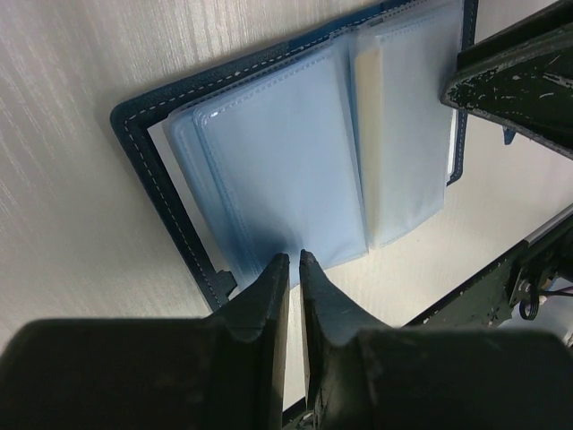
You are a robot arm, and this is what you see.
### Find the distance between point (46, 49) and the camera.
A: 0.082 m
B: 0.043 m
A: 0.082 m

### Depth reading at point (520, 138)?
A: 0.237 m
B: 0.373 m
C: 0.588 m
D: 0.924 m
A: 0.237 m

### How far back from the lens is point (174, 251)?
A: 0.262 m
B: 0.548 m
C: 0.125 m
C: 0.125 m

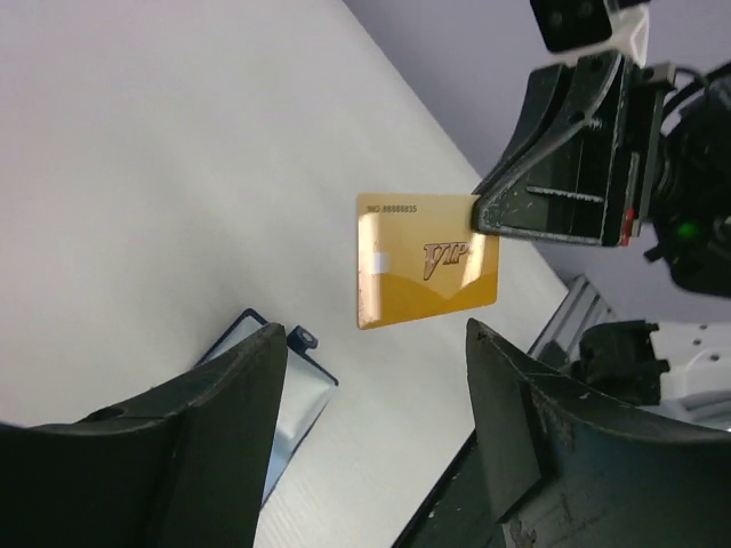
### Find the distance between point (123, 414) and the camera.
A: 0.009 m
B: 0.072 m
C: 0.035 m
D: 0.017 m
B: 0.072 m

### Depth reading at point (1, 362)?
A: 0.155 m
B: 0.049 m
C: 0.087 m
D: 0.277 m
D: 0.277 m

### How far back from the lens is point (22, 178)?
A: 1.103 m
B: 0.609 m
C: 0.336 m
D: 1.996 m
C: 0.336 m

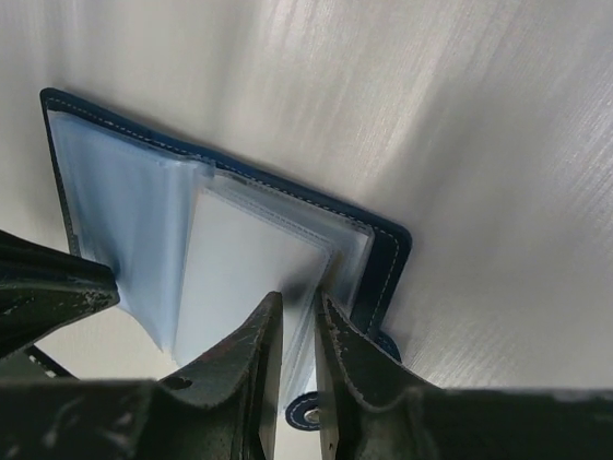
### Find the distance between point (415, 142) and the camera.
A: 0.568 m
B: 0.119 m
C: 0.260 m
D: 0.054 m
B: 0.119 m

### Depth reading at point (156, 30)?
A: 0.053 m
B: 0.032 m
C: 0.087 m
D: 0.143 m
D: 0.143 m

### How far back from the lens is point (298, 457)?
A: 0.372 m
B: 0.206 m
B: 0.206 m

